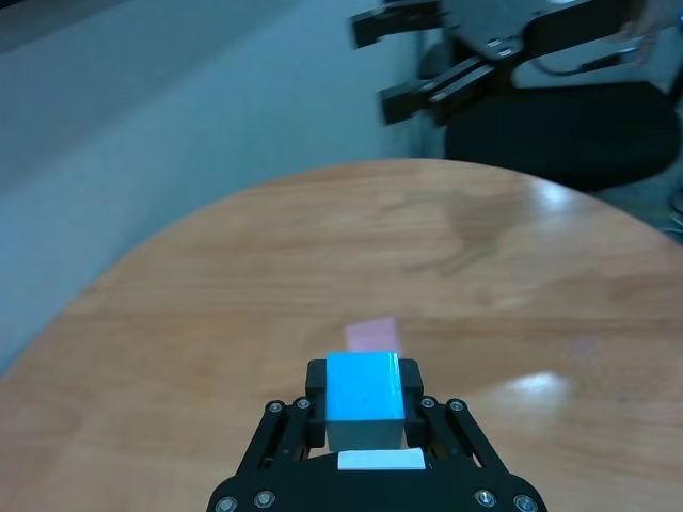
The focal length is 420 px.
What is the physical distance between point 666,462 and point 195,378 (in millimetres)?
308

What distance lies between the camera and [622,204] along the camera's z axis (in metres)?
1.398

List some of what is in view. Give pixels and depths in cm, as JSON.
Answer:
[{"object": "black chair", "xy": [576, 118], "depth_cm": 104.8}]

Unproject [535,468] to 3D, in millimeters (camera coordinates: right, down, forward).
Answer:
(112, 118, 235)

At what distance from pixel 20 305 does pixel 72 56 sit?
0.792 ft

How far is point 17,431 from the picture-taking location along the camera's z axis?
327 mm

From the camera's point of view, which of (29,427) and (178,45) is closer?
(29,427)

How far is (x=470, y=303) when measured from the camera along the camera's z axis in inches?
12.80

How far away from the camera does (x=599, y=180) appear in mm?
939

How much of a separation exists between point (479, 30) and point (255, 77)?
0.474 metres

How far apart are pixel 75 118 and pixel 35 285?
16.6 centimetres

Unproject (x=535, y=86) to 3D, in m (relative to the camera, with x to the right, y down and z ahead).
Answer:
(0.571, -0.499, 1.195)

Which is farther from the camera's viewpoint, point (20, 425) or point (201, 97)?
point (201, 97)

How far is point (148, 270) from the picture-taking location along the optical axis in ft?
1.441

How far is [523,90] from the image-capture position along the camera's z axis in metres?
1.208

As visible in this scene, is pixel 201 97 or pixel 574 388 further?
pixel 201 97

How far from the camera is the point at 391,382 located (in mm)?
164

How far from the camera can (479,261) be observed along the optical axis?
0.353 m
